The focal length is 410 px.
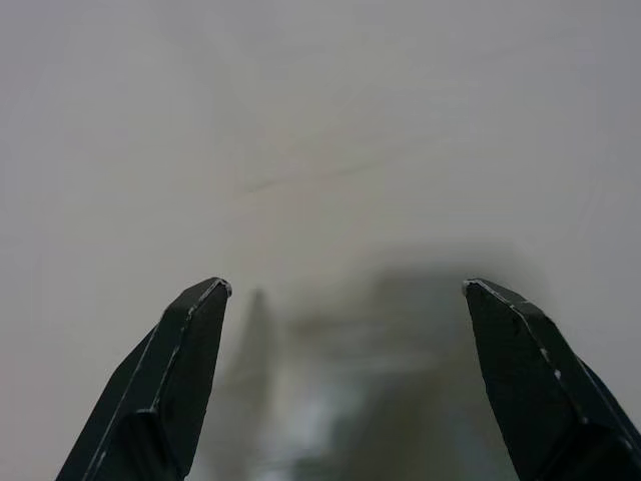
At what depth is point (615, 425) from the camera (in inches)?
2.42

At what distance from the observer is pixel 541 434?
73 millimetres

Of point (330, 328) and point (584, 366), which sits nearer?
point (584, 366)

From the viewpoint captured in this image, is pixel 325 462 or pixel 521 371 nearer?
pixel 521 371

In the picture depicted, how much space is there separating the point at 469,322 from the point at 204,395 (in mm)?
77

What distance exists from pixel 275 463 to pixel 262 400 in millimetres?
19

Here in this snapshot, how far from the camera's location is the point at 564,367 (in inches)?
2.77

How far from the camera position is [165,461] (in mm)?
71

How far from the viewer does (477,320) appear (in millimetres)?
101

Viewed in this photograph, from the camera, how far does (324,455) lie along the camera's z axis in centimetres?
12.1

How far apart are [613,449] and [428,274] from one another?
0.074 meters

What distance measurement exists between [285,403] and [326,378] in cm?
1.5

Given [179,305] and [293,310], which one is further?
[293,310]

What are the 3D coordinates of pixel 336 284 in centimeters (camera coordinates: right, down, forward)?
(0.4, 1.6, 14.2)

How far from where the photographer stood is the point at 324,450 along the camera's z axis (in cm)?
12.2

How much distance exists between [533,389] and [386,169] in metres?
0.098

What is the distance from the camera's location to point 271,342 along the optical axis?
140 millimetres

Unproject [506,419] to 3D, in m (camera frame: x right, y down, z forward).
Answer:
(0.038, 0.037, 0.084)

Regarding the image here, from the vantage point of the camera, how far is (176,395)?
2.84 inches

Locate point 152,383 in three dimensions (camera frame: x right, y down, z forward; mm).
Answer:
(-29, 24, 68)
